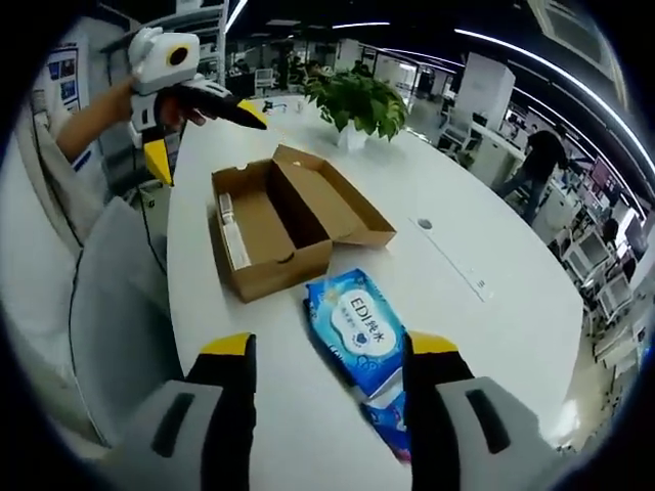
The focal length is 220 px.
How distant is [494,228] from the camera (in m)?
0.560

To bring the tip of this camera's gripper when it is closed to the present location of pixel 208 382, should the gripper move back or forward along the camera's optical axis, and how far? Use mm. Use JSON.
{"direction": "back", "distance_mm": 68}

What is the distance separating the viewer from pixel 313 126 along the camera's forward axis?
3.078 feet

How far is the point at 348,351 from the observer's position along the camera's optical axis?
0.861ft

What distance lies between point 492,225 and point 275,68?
639.0 cm

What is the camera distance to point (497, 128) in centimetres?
323.7

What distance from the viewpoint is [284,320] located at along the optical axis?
12.48 inches

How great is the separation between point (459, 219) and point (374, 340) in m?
0.479

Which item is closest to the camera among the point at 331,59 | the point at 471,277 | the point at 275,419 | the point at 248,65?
the point at 275,419

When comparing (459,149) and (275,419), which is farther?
(459,149)

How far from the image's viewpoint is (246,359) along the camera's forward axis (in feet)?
0.259

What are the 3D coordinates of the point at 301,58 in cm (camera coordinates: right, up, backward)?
(-74.9, 511.6, -436.9)

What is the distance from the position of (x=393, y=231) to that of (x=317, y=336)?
0.248 metres

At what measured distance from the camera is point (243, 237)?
418 millimetres

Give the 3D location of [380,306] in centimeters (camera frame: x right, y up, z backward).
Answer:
(7.8, -9.7, -30.9)

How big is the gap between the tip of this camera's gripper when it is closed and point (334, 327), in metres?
0.169

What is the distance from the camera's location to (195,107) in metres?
0.189

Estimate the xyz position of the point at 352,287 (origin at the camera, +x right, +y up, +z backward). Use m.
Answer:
(0.038, -0.072, -0.329)

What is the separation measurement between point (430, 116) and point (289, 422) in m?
5.971

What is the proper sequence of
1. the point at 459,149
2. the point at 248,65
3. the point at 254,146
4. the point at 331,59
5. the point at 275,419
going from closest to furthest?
the point at 275,419
the point at 254,146
the point at 459,149
the point at 248,65
the point at 331,59

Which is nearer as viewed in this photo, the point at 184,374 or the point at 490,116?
the point at 184,374

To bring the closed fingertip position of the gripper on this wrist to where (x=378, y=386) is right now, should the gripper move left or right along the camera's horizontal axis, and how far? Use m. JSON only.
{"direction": "right", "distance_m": 0.053}

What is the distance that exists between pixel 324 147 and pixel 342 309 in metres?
0.644

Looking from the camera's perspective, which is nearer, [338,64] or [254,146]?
[254,146]

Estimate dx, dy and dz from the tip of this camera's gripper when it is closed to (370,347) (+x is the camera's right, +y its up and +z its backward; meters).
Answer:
(0.047, -0.089, -0.138)

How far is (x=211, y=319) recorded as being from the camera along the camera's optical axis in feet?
0.975

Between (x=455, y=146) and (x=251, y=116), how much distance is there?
139.17 inches
